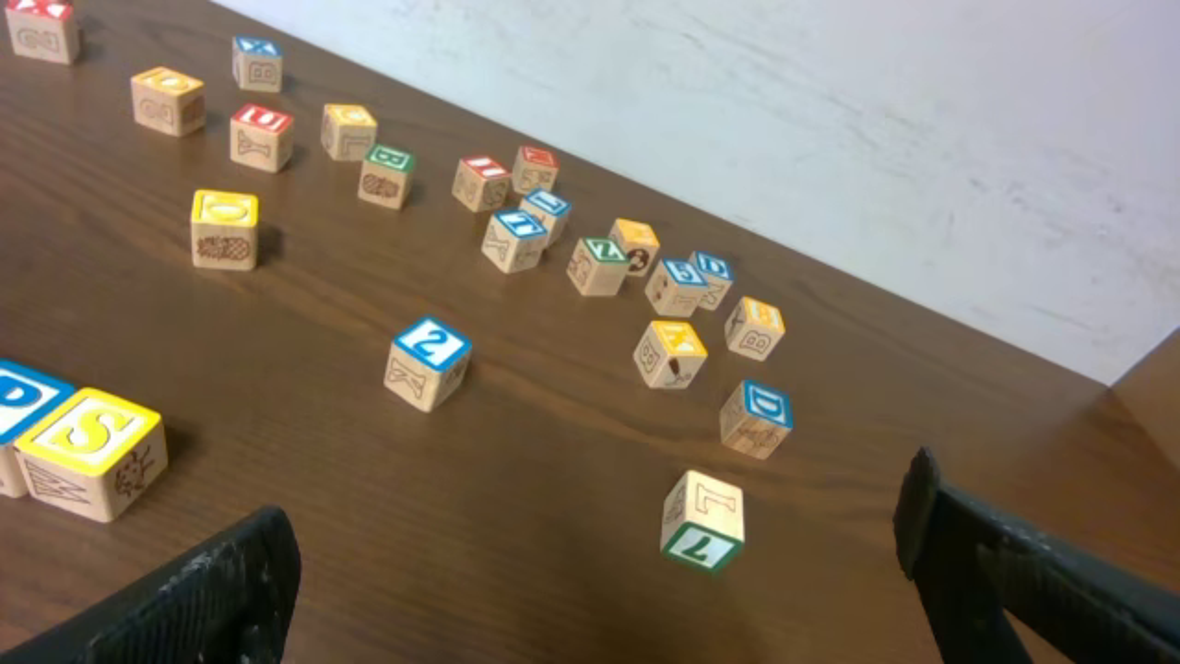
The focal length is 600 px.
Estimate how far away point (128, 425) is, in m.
0.211
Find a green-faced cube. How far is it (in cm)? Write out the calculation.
Location: (703, 533)
Endpoints: (689, 565), (717, 481)
Size in the image = sqrt((717 - 689)^2 + (565 - 481)^2) = 89 px
Physical size ≈ 4.2 cm
Depth = focal length * physical size / size in the image = 600 * 4.2 / 89 = 28.3 cm
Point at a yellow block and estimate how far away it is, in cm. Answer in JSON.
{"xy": [83, 436], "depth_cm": 20.3}
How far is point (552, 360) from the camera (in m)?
0.362
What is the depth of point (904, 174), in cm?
56.0
